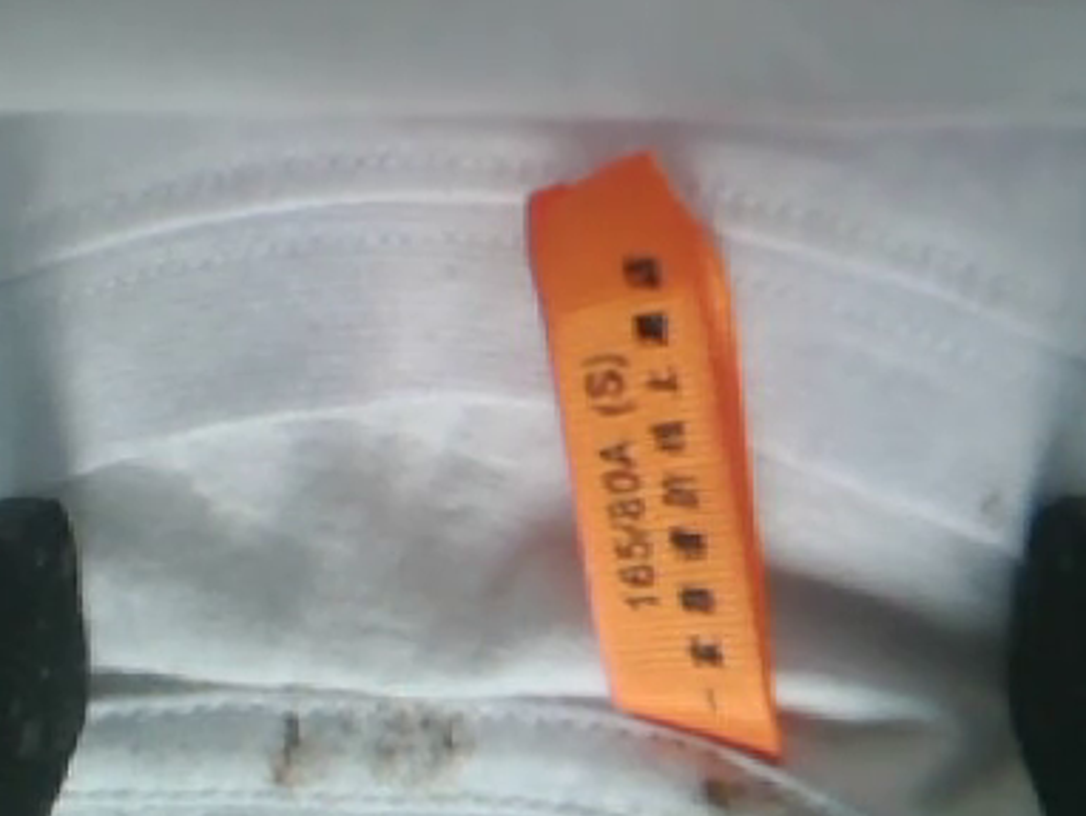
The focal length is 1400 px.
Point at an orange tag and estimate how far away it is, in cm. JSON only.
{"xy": [632, 291], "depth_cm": 10.4}
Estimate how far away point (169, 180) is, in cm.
11.6
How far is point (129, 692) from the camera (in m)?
0.123
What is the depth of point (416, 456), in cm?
11.8
